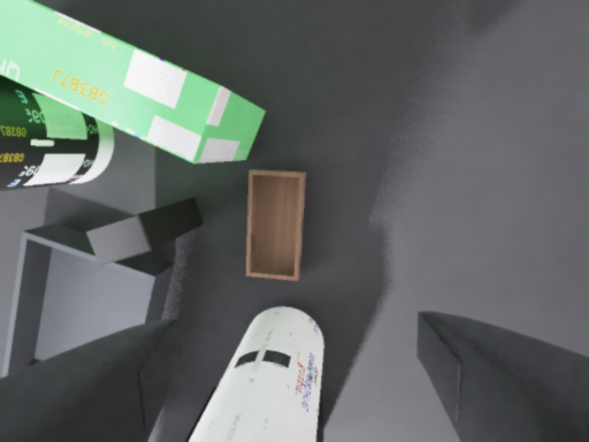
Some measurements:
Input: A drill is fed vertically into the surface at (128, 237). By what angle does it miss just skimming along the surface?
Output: 90°.
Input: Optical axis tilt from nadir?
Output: 13°.
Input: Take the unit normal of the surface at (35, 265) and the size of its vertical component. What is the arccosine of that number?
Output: 90°.
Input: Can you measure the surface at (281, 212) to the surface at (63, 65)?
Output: 13.4 cm.
